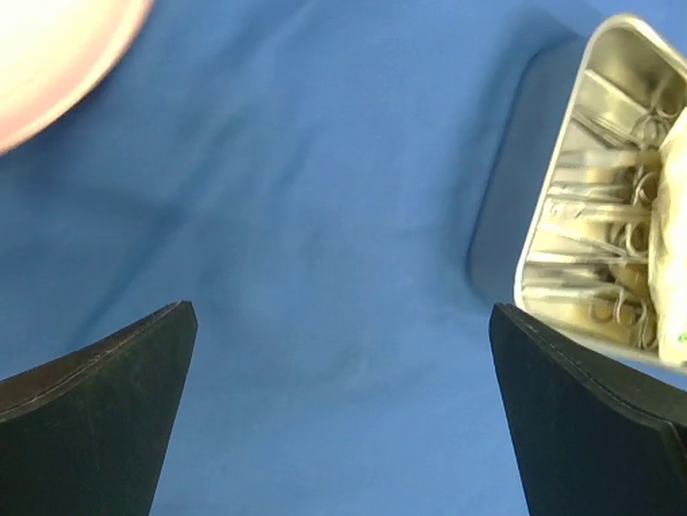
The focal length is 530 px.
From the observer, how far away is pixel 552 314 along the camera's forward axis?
0.29 m

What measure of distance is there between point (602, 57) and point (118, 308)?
0.874 ft

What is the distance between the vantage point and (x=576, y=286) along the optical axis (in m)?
0.31

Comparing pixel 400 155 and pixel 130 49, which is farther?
pixel 400 155

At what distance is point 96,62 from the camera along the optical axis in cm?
17.7

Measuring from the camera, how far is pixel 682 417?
0.07 metres

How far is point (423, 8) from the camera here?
0.798ft

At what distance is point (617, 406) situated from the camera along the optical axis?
76 mm

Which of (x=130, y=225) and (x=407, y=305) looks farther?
(x=407, y=305)

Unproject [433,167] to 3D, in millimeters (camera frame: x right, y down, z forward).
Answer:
(44, -44, 258)

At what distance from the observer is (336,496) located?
0.26 m

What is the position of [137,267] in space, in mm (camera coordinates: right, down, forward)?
(-78, 4, 203)

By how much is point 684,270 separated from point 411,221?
175 millimetres

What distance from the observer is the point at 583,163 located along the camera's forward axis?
0.30 metres

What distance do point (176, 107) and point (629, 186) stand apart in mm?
260

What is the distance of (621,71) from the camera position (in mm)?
288

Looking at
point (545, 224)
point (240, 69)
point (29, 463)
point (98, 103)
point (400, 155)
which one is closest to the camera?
point (29, 463)

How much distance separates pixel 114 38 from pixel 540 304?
24.4 centimetres

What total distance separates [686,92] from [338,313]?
9.37 inches

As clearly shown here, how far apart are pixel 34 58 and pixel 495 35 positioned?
20.5 cm

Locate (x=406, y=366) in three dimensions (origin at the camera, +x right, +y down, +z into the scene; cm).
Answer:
(3.2, 5.4, 26.7)

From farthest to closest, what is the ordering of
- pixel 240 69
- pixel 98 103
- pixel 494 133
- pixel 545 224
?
pixel 545 224 > pixel 494 133 > pixel 240 69 > pixel 98 103

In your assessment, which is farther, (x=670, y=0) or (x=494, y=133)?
(x=670, y=0)
